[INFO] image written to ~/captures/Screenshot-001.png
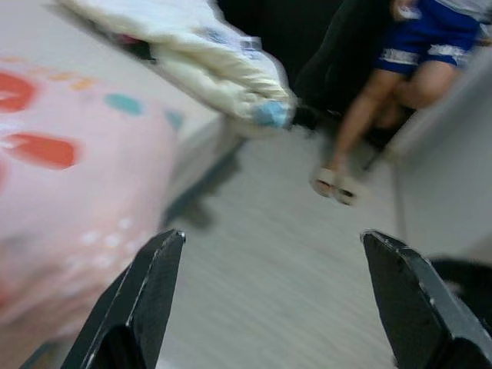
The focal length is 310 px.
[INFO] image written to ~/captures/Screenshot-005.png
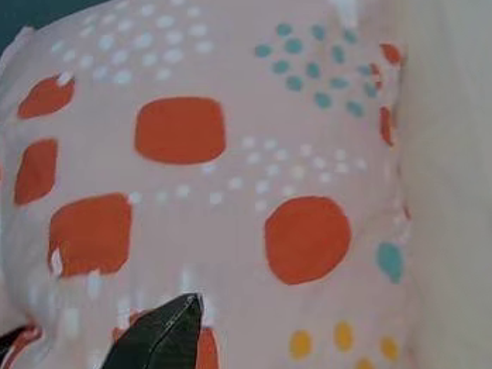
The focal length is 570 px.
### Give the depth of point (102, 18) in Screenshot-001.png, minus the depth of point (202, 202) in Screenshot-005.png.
0.446 meters

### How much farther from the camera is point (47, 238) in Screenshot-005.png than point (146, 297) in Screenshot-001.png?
0.308 meters

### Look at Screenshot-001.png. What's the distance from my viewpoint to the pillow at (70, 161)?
0.357 meters

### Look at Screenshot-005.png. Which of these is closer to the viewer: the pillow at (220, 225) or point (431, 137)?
the pillow at (220, 225)

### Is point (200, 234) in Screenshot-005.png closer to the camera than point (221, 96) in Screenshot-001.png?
yes

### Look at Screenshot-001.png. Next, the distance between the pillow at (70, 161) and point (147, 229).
0.124 meters

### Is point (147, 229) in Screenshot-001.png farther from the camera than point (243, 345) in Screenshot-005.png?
yes

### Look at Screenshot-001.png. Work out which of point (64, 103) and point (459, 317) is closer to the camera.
point (459, 317)

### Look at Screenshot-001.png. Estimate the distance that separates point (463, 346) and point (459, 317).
0.006 meters

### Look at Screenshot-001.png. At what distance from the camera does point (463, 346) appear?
0.066 meters

